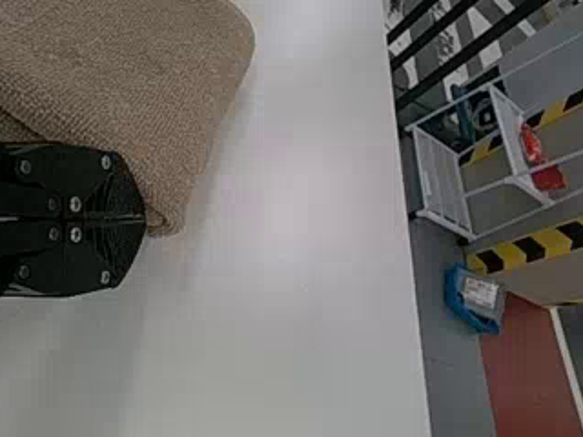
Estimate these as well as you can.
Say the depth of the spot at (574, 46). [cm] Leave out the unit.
196.9
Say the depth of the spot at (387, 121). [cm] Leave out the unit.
43.9
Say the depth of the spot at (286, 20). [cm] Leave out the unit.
39.8
